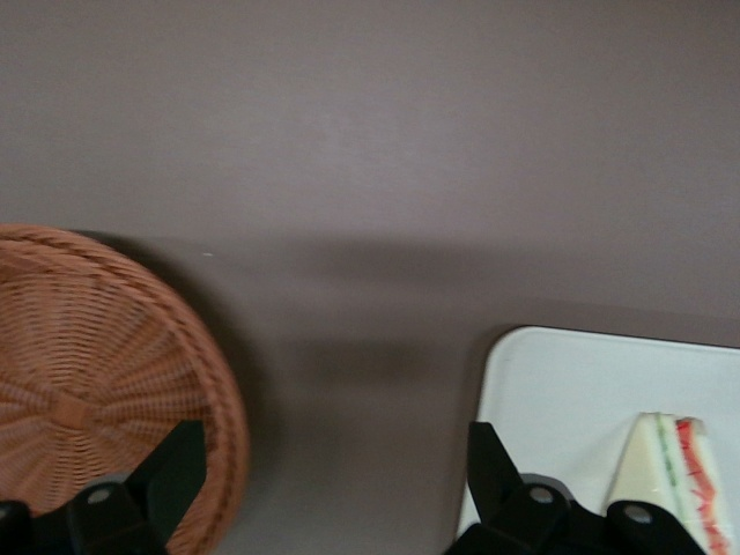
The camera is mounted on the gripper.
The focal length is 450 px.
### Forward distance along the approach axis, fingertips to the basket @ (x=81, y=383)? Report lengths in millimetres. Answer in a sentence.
The forward distance from the fingertips along the tool axis to the basket @ (x=81, y=383) is 180 mm.

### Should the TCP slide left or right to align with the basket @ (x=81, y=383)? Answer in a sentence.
Compared with the jaws, the basket @ (x=81, y=383) is off to the left.

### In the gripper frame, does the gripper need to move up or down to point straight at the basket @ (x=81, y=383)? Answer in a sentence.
To aim directly at the basket @ (x=81, y=383), the end effector must shift, in its own frame, down.

